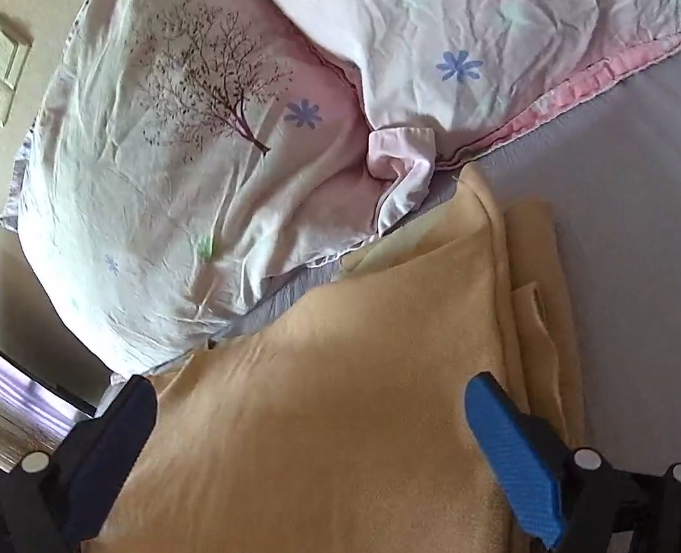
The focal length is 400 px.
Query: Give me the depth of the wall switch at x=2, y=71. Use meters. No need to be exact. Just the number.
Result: 0.35
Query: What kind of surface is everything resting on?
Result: It is resting on a bed with a grey sheet.
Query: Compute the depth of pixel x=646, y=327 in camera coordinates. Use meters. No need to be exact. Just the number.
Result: 0.12
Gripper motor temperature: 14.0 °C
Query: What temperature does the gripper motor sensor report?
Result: 14.0 °C
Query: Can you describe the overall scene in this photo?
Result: A folded tan cloth lies in front of two pale pillows with pink areas, one of which shows a tree print and blue flowers. The cloth and pillows rest on a grey sheet. Dark gripper fingers with blue pads reach in from the lower edge.
